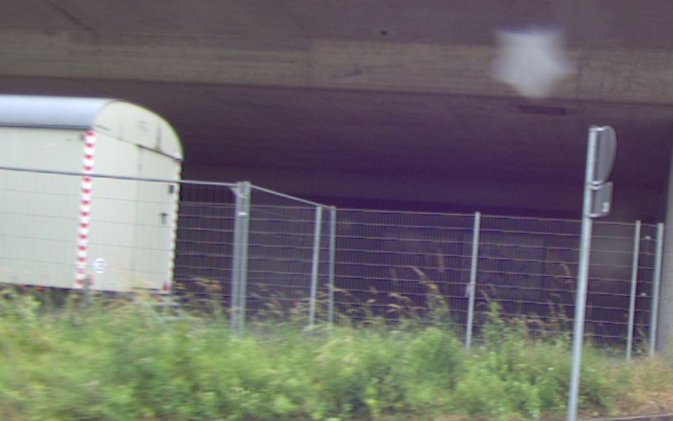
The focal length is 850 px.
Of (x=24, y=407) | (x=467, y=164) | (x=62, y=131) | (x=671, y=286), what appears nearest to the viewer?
(x=24, y=407)

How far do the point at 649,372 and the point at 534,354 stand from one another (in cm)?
177

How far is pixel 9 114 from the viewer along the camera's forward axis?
1183 centimetres

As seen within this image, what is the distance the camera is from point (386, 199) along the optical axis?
34.2 metres

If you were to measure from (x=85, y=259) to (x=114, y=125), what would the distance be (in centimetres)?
178

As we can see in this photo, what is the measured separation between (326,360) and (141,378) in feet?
6.06

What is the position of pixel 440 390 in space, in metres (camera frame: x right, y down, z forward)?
(1.13, 1.86, 9.03)

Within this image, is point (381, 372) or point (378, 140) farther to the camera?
point (378, 140)

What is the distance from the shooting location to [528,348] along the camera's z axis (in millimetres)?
9844

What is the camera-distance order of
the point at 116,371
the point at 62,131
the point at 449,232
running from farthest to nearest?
the point at 449,232 > the point at 62,131 > the point at 116,371

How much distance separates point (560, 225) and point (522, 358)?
100ft

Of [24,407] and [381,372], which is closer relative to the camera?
[24,407]

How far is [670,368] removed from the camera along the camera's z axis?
34.7ft

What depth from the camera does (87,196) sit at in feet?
37.4

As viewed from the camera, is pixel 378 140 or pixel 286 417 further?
pixel 378 140

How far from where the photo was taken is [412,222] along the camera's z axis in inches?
1528

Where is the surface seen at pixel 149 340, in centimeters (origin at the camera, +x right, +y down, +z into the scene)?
(-168, 115, 801)

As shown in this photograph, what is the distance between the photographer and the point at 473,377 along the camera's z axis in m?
8.86

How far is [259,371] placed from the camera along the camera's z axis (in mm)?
8145

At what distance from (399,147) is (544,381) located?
1425 centimetres

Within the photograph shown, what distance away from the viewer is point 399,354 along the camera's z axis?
8.57 metres

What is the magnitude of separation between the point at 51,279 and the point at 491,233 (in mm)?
29443

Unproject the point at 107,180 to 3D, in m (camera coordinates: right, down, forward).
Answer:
(-2.94, -0.33, 11.82)
